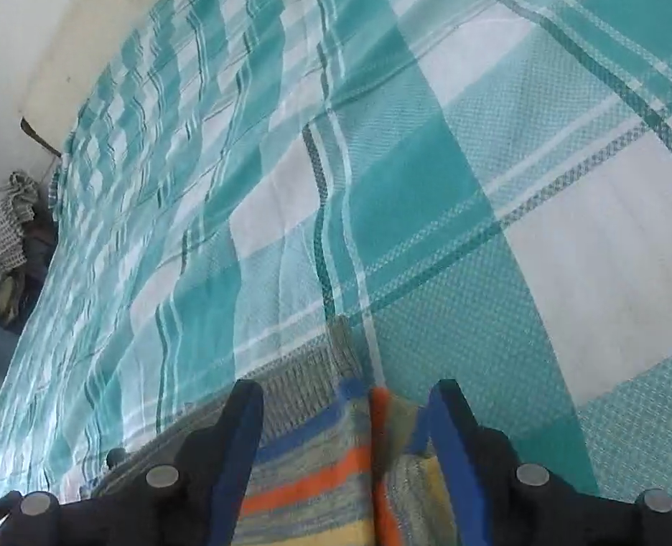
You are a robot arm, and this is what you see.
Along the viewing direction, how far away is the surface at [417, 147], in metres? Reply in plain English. The range from the camera to the surface at [417, 147] is 0.234 m.
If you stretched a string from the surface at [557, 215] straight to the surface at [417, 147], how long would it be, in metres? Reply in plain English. A straight line from the surface at [557, 215] to the surface at [417, 147] would be 0.101 m long.
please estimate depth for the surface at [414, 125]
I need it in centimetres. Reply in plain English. The surface at [414, 125] is at a depth of 24.6 cm.
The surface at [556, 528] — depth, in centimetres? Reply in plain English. In this image, the depth of the surface at [556, 528] is roughly 5.9 cm.
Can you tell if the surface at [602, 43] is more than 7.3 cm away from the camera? Yes
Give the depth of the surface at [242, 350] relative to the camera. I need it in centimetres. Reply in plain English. The estimated depth of the surface at [242, 350] from the camera is 26.5 cm.
